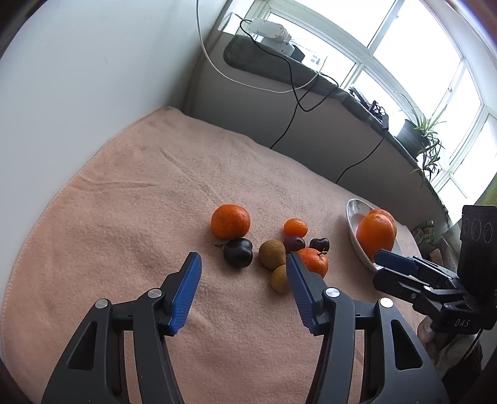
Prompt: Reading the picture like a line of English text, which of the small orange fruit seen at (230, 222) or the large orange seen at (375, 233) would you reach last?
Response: the large orange

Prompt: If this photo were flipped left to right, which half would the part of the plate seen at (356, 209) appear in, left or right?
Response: left

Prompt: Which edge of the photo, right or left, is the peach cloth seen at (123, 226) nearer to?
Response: left

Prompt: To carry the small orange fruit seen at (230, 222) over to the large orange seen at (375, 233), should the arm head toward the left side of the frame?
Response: no

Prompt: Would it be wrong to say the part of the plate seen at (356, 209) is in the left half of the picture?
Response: yes

